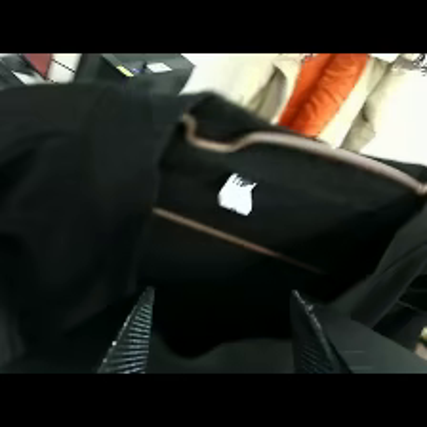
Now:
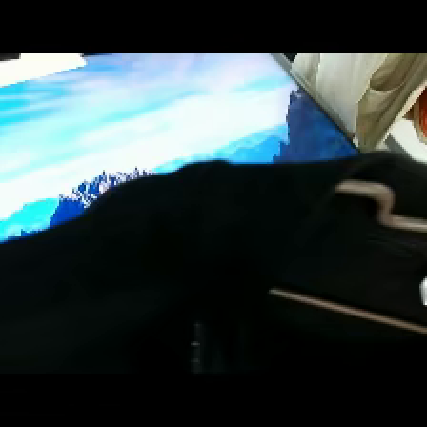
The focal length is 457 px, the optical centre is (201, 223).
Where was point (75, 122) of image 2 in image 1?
out of view
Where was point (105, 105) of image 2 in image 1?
out of view
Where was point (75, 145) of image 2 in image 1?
out of view
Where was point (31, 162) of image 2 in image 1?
out of view
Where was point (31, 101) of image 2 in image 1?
out of view
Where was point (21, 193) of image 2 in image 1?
out of view
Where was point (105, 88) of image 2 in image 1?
out of view
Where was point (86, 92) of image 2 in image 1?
out of view
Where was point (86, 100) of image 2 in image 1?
out of view
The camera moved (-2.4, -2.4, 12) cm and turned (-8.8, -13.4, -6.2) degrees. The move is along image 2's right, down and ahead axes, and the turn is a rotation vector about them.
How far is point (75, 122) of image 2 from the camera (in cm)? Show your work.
In image 1: out of view, so can't triangulate
Depth: about 74.4 cm
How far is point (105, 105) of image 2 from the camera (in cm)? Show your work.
In image 1: out of view, so can't triangulate
Depth: about 79.4 cm
